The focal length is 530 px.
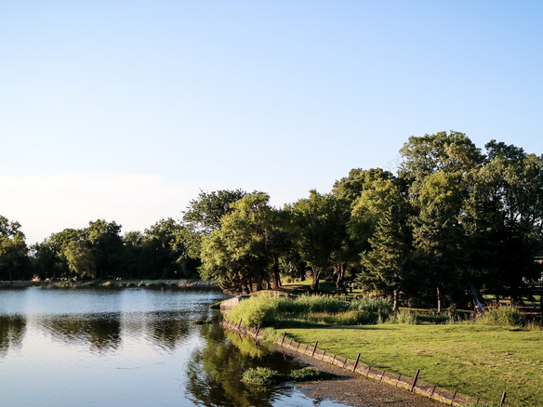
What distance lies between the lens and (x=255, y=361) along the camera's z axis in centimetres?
3673

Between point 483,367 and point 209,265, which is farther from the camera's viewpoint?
point 209,265

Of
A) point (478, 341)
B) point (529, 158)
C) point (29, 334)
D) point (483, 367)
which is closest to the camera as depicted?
point (483, 367)

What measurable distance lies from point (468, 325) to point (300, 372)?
18.8 m

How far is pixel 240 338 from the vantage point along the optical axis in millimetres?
47613

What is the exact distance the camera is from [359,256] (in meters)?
75.5

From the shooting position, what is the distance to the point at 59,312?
73.1 metres

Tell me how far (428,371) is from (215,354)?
17097 mm

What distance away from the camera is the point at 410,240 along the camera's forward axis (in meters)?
61.0

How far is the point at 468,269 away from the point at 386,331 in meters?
19.5

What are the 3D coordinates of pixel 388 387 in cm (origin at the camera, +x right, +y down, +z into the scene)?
(611, 964, 2830)

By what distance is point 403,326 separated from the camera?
45.9 meters

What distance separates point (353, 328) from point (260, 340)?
806cm

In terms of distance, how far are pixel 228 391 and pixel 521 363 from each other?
15.8 m

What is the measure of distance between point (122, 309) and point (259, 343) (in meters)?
38.1

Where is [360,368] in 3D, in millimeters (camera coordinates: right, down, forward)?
(5211, 9717, 31676)

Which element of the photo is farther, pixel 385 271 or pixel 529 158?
pixel 529 158

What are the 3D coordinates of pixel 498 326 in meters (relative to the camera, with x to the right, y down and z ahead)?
(18.13, 9.85, 43.42)

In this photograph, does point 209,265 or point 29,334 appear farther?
point 209,265

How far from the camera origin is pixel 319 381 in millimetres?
30516

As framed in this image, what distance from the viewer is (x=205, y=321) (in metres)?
60.3

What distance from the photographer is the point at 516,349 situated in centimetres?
3268

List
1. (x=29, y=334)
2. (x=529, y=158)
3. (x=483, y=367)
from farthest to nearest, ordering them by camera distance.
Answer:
(x=529, y=158) → (x=29, y=334) → (x=483, y=367)
